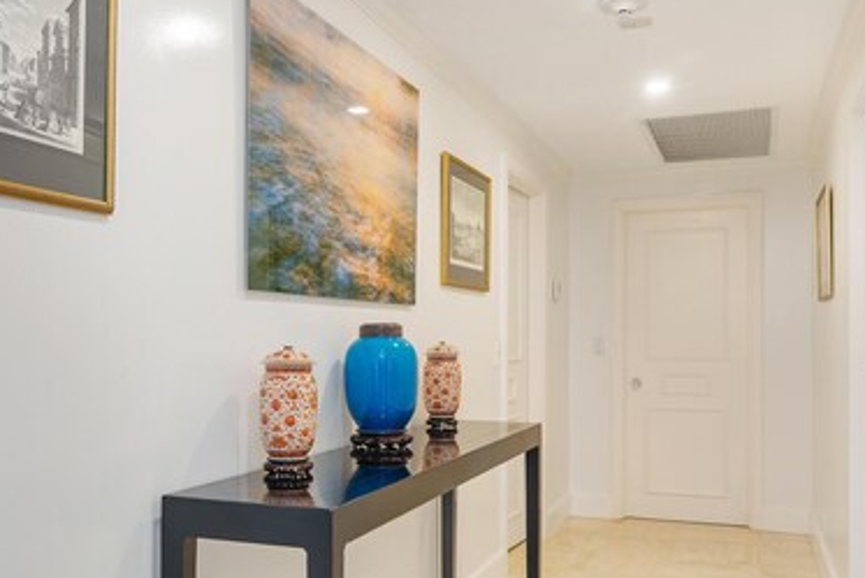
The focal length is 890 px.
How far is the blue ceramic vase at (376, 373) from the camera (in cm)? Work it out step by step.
Opposite edges: (381, 323), (381, 435)
Physical span ≈ 29.5 cm
Span in the image = 435 − 323 = 112 px
Depth = focal length × physical span ÷ span in the image = 890 × 29.5 ÷ 112 = 234.4 cm
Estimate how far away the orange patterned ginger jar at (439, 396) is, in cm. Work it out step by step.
Opposite edges: (442, 341), (442, 440)
Physical span ≈ 31.8 cm
Span in the image = 440 − 341 = 99 px
Depth = focal length × physical span ÷ span in the image = 890 × 31.8 ÷ 99 = 285.9 cm
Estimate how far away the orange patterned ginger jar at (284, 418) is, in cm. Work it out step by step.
Opposite edges: (288, 345), (288, 492)
Physical span ≈ 31.3 cm
Span in the image = 492 − 345 = 147 px
Depth = focal length × physical span ÷ span in the image = 890 × 31.3 ÷ 147 = 189.5 cm
